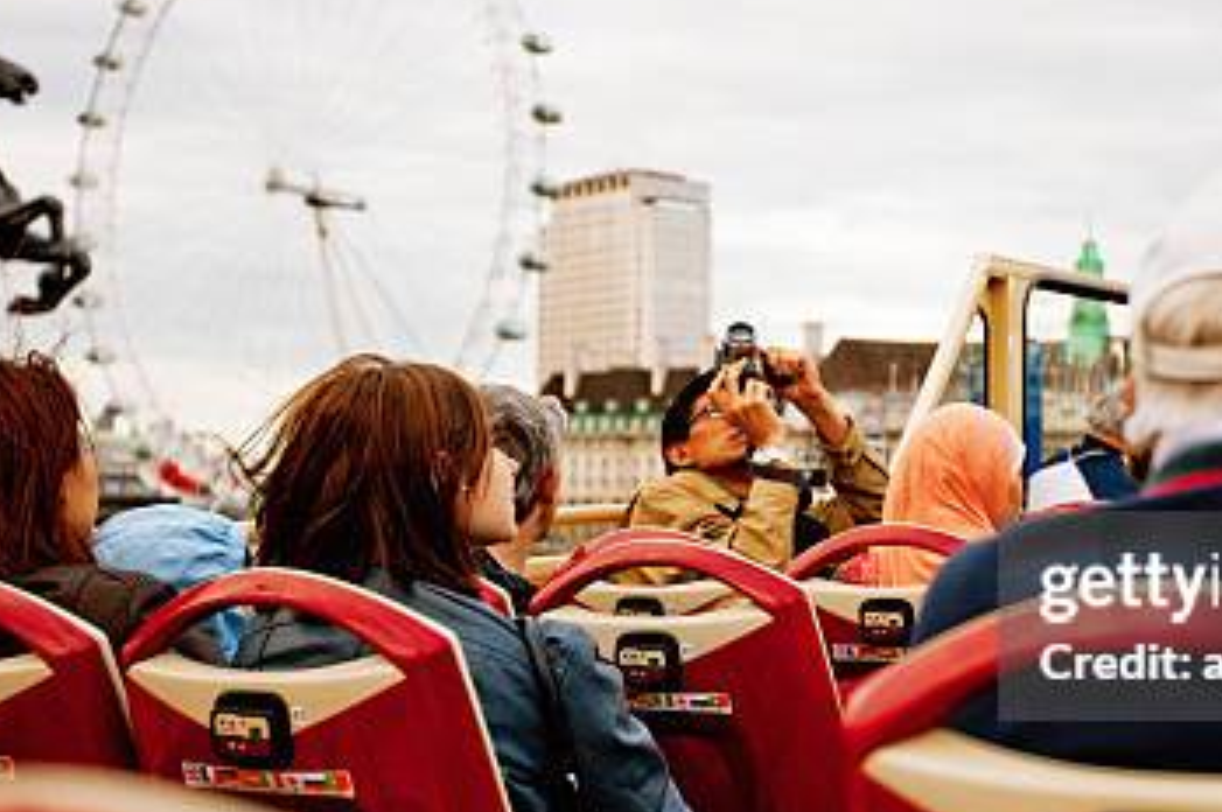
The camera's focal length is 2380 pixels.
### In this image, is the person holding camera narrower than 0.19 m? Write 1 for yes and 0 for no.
0

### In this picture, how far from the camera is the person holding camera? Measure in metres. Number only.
4.22

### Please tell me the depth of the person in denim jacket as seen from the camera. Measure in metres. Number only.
2.44

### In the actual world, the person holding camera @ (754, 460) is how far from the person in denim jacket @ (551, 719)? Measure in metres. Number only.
1.80

